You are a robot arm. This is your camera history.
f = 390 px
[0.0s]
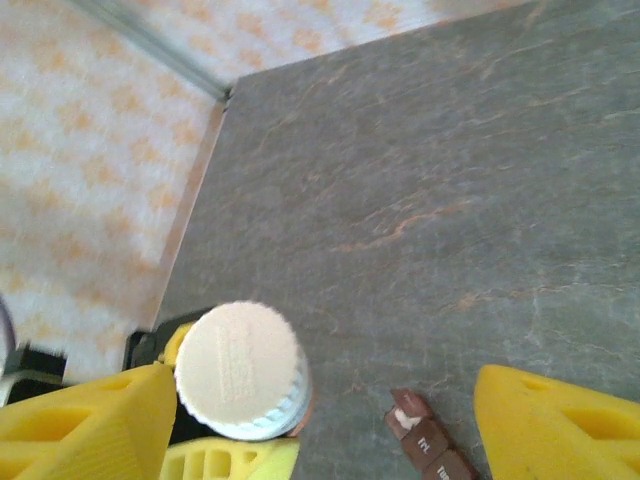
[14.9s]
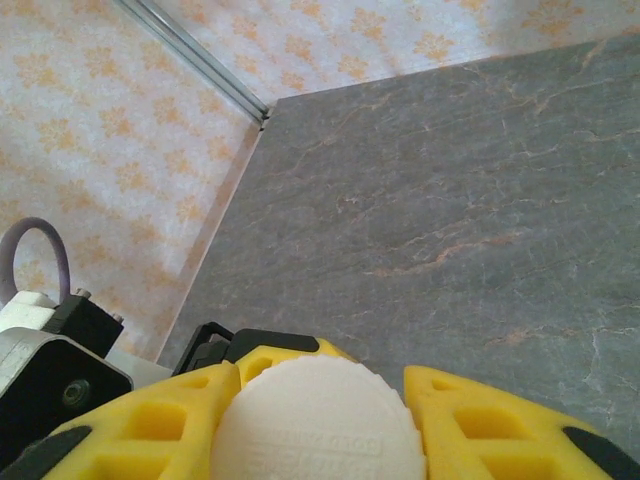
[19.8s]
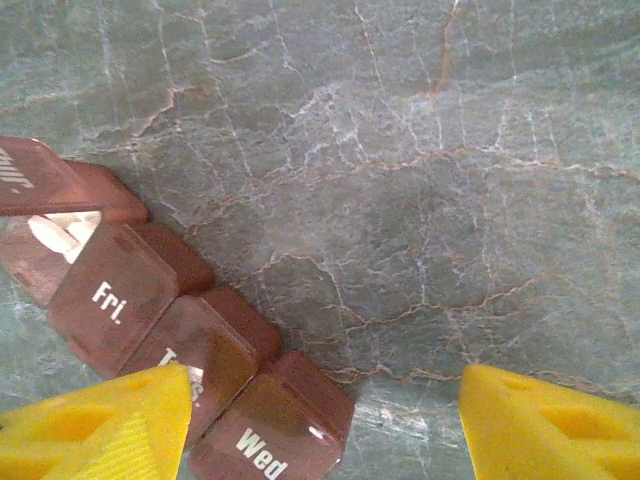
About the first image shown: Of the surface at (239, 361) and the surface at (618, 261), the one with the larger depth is the surface at (618, 261).
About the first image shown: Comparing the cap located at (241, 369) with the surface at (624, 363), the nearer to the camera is the cap located at (241, 369).
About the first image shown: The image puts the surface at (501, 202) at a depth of 0.386 m.
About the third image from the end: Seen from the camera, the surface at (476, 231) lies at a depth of 0.393 m.
